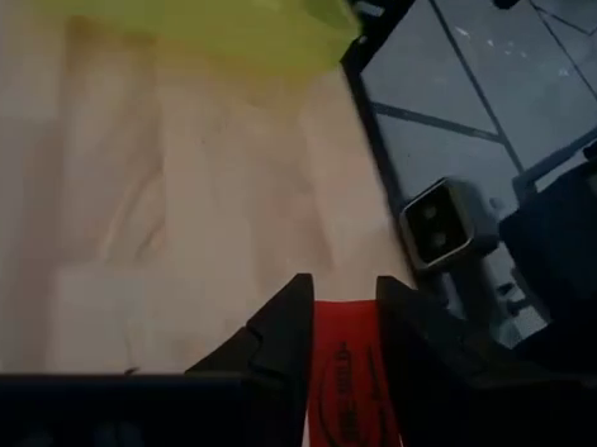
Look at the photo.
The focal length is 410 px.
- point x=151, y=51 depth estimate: 256 mm
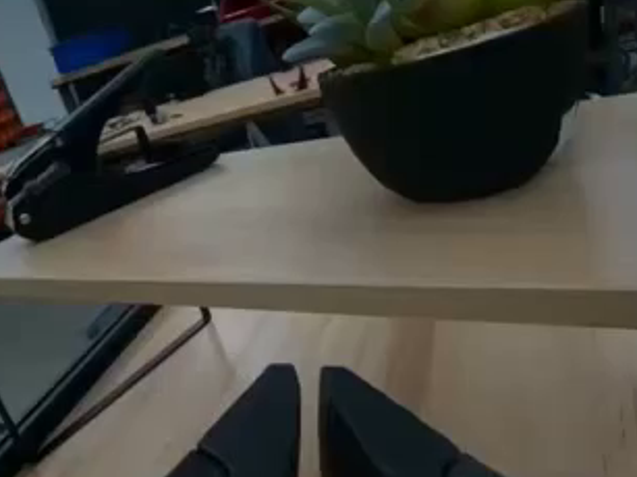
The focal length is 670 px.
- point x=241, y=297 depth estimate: 252 mm
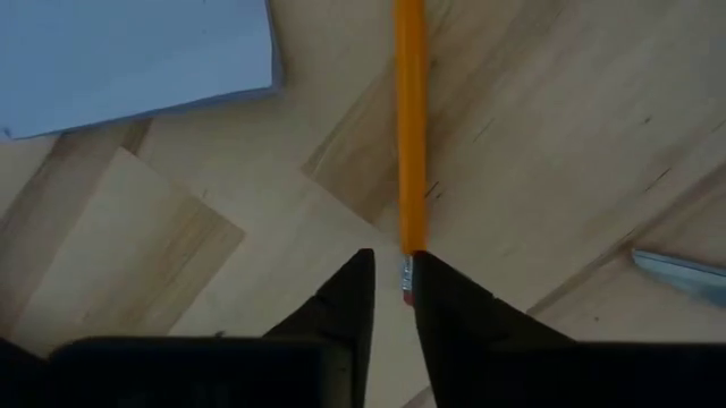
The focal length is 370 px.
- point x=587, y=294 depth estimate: 124 mm
